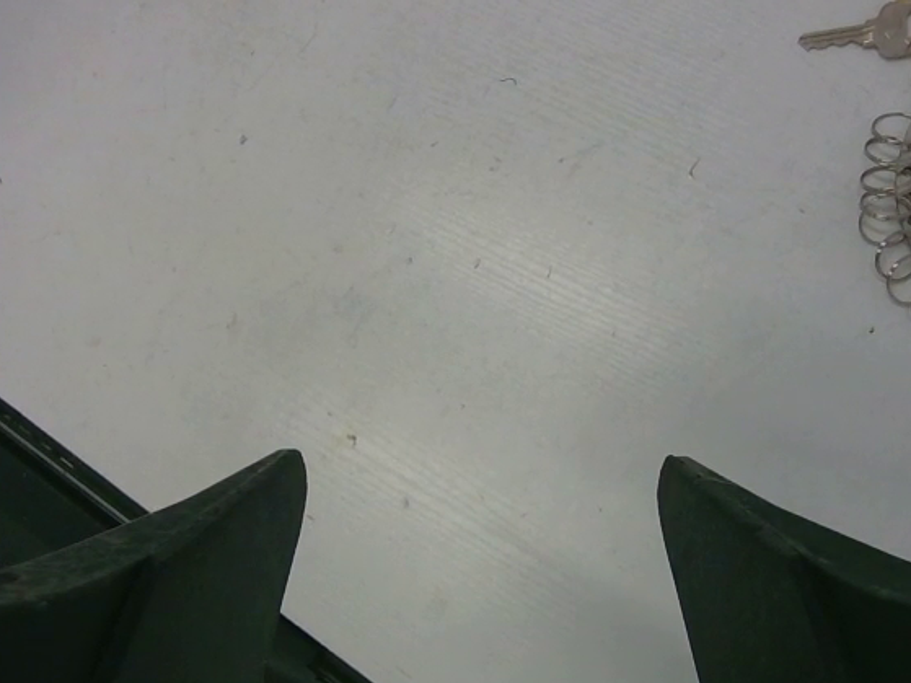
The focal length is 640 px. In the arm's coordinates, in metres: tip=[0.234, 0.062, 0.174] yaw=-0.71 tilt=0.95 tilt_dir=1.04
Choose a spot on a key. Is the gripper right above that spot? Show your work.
Key: pixel (885, 33)
Where the gripper would land: (572, 446)
Error right in the image ≈ 0.146 m
Error up in the image ≈ 0.191 m
Image right, in the arm's axes = (cos(yaw), sin(yaw)) = (cos(-0.71), sin(-0.71)) = (0.758, -0.652)
Image up, in the arm's axes = (-sin(yaw), cos(yaw)) = (0.652, 0.758)
Move = error right * image right + error up * image up = 0.146 * (0.758, -0.652) + 0.191 * (0.652, 0.758) = (0.235, 0.050) m
New position = tip + move = (0.234, 0.062) + (0.235, 0.050) = (0.469, 0.112) m
Distance to move = sqrt(0.235^2 + 0.050^2) = 0.240 m
Lined up (within 0.02 m)? 0.240 >= 0.02, so no
